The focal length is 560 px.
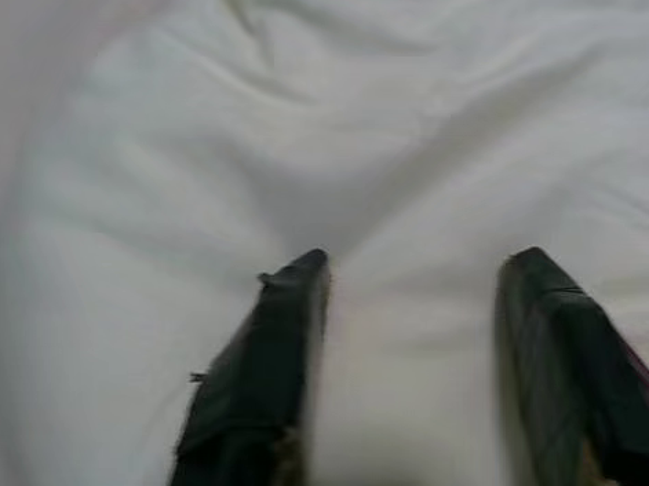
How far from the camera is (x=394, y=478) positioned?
0.094 m

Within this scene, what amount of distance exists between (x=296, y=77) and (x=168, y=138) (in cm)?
3.3

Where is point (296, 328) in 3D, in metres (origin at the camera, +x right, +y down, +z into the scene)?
(-0.004, 0.012, 0.080)

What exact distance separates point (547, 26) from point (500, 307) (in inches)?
3.21

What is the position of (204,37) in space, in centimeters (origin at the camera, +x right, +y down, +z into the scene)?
(-3.0, -5.1, 13.7)

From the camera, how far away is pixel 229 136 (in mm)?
128

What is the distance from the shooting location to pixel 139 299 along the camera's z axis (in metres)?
0.111

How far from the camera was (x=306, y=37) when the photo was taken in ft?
0.446

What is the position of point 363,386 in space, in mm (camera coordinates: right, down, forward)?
(7, 26, 102)

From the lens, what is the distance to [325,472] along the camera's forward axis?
0.306 feet

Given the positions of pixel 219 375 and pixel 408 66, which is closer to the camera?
pixel 219 375

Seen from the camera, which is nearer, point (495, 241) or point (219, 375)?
point (219, 375)

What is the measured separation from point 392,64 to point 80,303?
87 mm

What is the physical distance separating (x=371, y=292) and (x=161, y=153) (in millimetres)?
56

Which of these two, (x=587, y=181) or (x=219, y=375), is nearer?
(x=219, y=375)

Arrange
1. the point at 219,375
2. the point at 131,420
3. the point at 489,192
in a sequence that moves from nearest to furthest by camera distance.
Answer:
the point at 219,375 → the point at 131,420 → the point at 489,192

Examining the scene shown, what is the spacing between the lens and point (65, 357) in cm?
10.4

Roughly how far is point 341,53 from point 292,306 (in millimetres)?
76

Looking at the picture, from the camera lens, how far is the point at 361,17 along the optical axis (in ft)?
0.453

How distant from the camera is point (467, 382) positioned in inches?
4.07

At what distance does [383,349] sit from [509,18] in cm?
9.5

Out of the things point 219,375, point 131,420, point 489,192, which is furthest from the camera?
point 489,192

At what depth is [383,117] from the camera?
129mm
